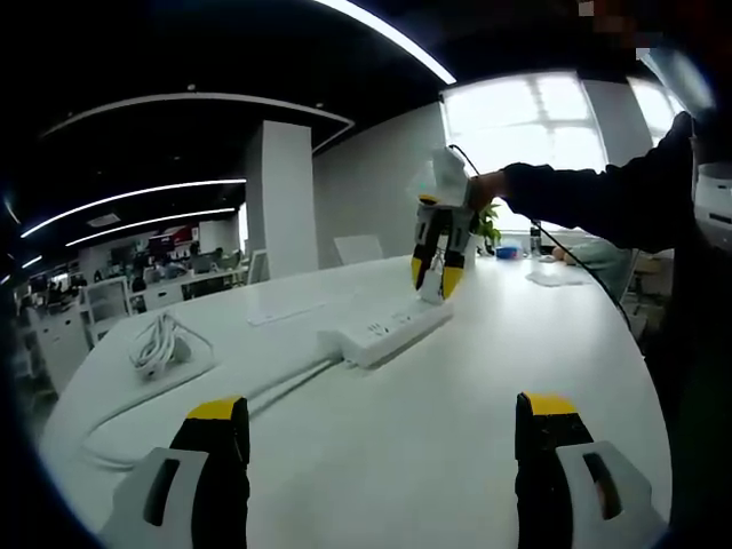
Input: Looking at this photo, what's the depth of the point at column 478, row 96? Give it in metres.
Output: 1.812 meters, roughly.
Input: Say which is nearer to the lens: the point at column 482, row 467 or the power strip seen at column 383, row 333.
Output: The point at column 482, row 467 sits closer.
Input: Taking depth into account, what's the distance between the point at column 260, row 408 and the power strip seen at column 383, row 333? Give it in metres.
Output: That's roughly 0.159 meters.
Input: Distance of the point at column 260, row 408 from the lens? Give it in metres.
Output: It's roughly 0.178 meters from the lens.
